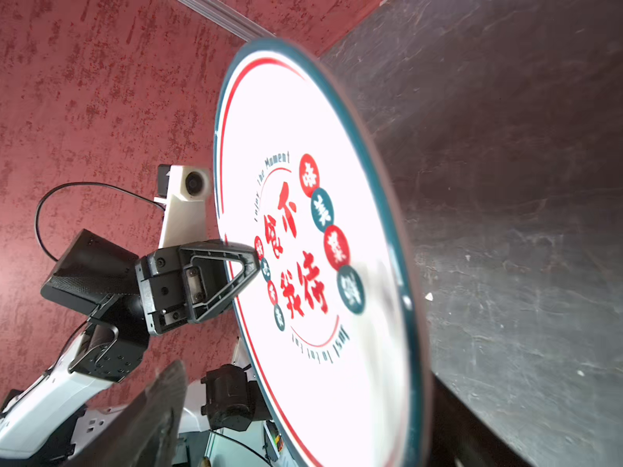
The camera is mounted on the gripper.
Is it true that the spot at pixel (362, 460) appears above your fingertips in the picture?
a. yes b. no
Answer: b
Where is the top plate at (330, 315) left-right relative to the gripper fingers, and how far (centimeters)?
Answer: 1.8 cm right.
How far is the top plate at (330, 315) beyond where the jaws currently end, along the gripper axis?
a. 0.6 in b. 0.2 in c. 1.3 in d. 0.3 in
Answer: c
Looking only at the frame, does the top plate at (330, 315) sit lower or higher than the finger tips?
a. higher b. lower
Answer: a
